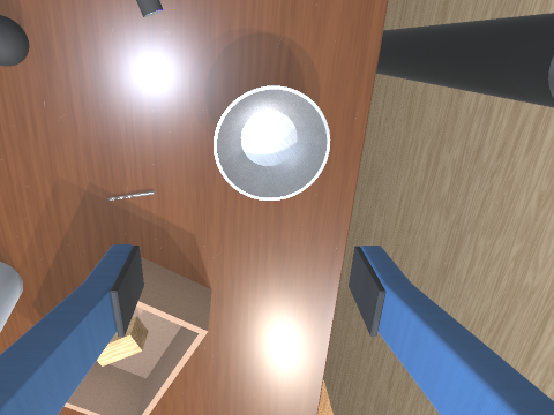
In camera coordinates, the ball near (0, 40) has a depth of 27.8 centimeters.
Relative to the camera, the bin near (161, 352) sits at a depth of 46.6 centimeters.
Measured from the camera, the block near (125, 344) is 41.3 centimeters away.
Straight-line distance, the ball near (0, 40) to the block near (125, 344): 32.5 centimeters.
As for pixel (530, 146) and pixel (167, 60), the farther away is pixel (530, 146).
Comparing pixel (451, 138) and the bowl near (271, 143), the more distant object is pixel (451, 138).
